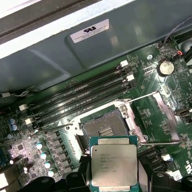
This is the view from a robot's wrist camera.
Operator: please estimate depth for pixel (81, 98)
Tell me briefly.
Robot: Looks like 231 millimetres.
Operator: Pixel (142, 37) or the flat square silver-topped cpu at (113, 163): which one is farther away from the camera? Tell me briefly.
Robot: Pixel (142, 37) is deeper.
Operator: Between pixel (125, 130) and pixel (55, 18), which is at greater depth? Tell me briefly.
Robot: Pixel (125, 130) is the more distant one.
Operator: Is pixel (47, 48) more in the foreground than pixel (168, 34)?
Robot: yes
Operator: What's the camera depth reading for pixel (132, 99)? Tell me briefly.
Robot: Roughly 227 millimetres from the viewpoint.
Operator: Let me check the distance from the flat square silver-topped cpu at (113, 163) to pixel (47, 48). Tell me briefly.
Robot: Around 112 millimetres, point to point.
